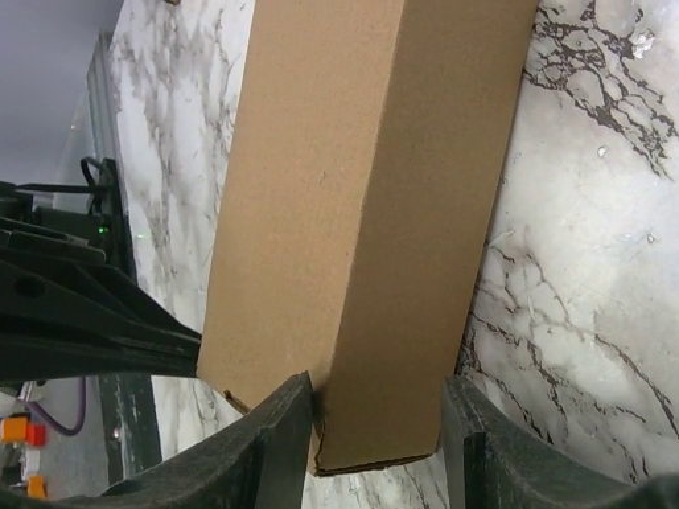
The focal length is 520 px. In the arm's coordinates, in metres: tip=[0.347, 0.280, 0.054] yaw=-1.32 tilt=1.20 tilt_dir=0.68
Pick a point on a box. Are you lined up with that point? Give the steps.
Box: pixel (377, 106)
Where the gripper would land if lowered vertically: (406, 383)
Offset right in the picture: about 0.017 m (as if seen from straight overhead; perspective puts the point's pixel left of the landing spot)
Offset up in the picture: about 0.072 m
Picture right, in the arm's axes = (cos(yaw), sin(yaw)) = (cos(-1.32), sin(-1.32)) = (0.248, -0.969)
Picture up, in the arm's axes = (-sin(yaw), cos(yaw)) = (0.969, 0.248)
Move = offset right * picture right + offset up * picture up = 0.017 * (0.248, -0.969) + 0.072 * (0.969, 0.248) = (0.074, 0.001) m
Goal = tip + move = (0.347, 0.280) + (0.074, 0.001) = (0.421, 0.281) m
Length of the move = sqrt(0.074^2 + 0.001^2) = 0.074 m
Lined up (within 0.02 m)? 0.074 >= 0.02, so no
